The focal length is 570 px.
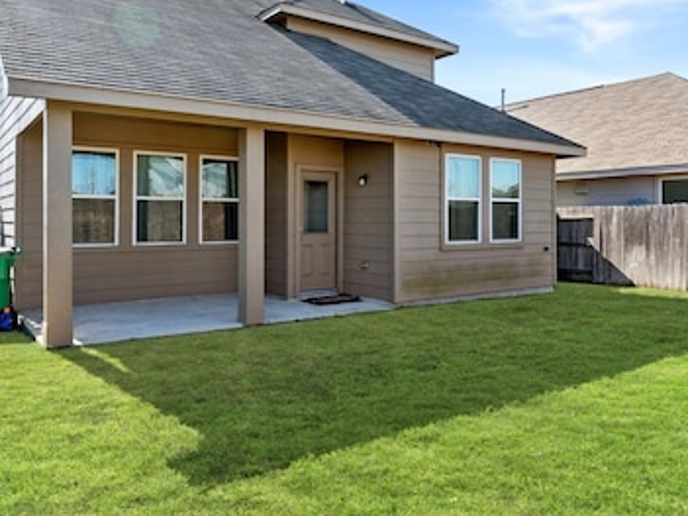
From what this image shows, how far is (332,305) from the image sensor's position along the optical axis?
8612 millimetres

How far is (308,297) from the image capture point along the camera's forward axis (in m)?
9.16

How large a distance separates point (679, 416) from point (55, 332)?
18.2 ft

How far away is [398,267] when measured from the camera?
28.7ft

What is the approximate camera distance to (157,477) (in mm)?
2973

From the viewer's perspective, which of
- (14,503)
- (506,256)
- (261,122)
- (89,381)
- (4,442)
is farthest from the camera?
(506,256)

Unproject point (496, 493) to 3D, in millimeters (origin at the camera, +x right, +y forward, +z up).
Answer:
(737, 2903, -1137)

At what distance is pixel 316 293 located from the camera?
31.0 feet

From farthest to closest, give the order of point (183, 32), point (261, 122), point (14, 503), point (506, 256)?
point (506, 256) → point (183, 32) → point (261, 122) → point (14, 503)

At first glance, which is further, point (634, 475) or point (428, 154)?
point (428, 154)

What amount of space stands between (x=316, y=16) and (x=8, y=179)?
21.0ft

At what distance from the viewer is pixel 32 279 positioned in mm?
7769

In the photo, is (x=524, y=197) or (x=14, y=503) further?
(x=524, y=197)

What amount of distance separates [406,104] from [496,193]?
2.30 meters

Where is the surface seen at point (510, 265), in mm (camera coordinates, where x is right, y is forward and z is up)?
(2960, 10394, -108)

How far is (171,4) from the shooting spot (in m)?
9.35

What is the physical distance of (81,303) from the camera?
8.06 m

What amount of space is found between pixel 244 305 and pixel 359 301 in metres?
2.48

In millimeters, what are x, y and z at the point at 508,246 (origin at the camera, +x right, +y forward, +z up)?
(2912, 10319, 241)

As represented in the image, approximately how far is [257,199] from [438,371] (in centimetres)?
313

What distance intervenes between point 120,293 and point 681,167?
44.4ft

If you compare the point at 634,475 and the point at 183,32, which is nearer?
the point at 634,475

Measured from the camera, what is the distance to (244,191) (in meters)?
6.88
